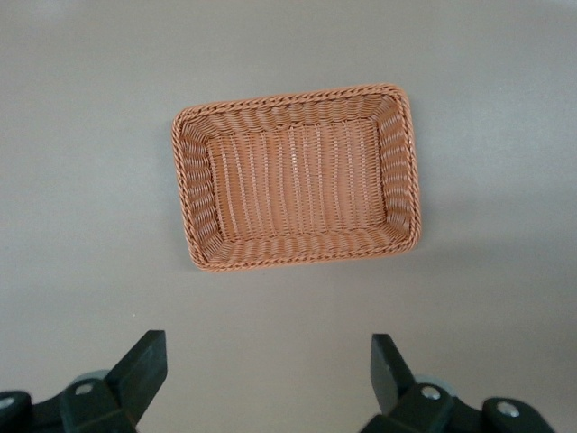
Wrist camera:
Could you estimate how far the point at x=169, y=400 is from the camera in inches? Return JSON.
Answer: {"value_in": 24.2}
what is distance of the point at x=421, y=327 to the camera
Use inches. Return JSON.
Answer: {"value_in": 23.2}
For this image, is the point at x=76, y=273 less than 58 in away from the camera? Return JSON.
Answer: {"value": true}
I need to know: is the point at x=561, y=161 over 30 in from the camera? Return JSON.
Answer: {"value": false}
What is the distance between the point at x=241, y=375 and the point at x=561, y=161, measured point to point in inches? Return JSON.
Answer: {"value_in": 25.1}
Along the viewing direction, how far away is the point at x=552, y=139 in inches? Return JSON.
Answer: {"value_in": 21.7}
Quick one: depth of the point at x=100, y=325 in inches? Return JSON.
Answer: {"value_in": 23.8}
